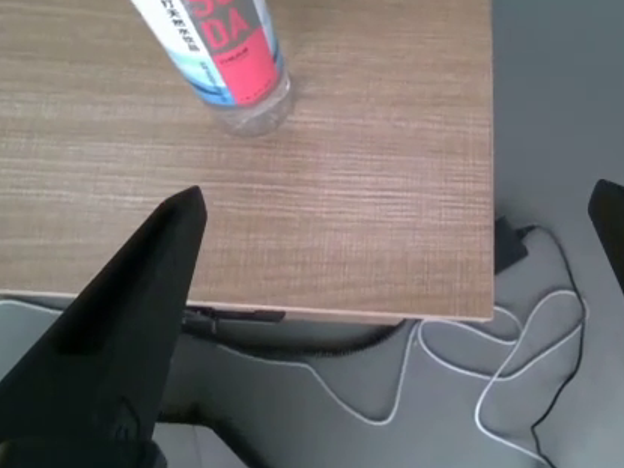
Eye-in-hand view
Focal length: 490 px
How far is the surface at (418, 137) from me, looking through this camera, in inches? 12.8 in
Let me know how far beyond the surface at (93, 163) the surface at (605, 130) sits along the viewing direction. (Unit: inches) 28.7 in
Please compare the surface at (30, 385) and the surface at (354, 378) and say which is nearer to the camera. the surface at (30, 385)
